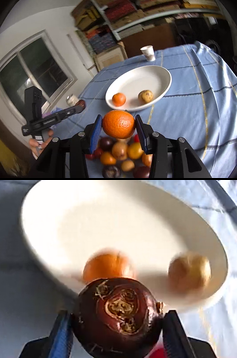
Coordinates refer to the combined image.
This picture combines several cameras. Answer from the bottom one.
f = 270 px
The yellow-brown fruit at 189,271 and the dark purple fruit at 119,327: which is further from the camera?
The yellow-brown fruit
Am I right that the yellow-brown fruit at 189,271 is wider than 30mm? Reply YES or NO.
YES
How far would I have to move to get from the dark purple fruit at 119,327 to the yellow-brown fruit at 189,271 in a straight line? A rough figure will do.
Roughly 7in
